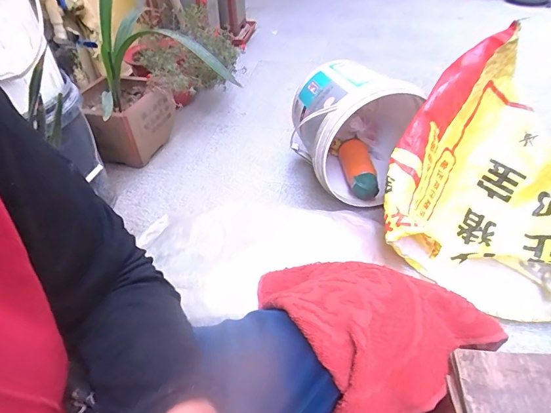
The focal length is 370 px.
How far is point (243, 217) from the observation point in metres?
0.682

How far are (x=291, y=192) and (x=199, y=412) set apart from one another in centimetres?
87.2

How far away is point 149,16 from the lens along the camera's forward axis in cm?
133.5

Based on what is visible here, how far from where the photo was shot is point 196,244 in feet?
2.191

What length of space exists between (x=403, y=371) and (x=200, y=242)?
0.425 m

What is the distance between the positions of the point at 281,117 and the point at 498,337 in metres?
1.122

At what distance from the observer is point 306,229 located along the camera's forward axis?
0.661 meters

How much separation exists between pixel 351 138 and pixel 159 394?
38.07 inches

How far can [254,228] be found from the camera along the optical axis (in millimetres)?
647

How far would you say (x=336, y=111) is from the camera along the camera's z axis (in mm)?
815

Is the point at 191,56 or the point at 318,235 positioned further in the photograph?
the point at 191,56

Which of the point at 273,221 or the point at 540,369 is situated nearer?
the point at 540,369

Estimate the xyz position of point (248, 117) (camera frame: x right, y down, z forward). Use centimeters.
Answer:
(-10.5, -34.3, 143.3)

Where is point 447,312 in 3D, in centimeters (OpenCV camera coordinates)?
(17.4, 10.7, 37.6)

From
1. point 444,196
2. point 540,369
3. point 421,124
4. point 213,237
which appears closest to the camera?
point 540,369

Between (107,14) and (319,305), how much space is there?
107.0cm

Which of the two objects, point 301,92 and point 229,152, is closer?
point 301,92

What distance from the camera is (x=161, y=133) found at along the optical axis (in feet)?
3.948

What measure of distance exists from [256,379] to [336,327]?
10.1cm

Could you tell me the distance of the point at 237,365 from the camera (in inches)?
14.53

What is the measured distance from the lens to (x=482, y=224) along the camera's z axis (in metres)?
0.889

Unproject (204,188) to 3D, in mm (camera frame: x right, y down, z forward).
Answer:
(-200, -51, 1054)

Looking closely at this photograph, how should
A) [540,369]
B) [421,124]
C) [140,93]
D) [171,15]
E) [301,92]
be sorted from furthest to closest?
[171,15] → [140,93] → [301,92] → [421,124] → [540,369]
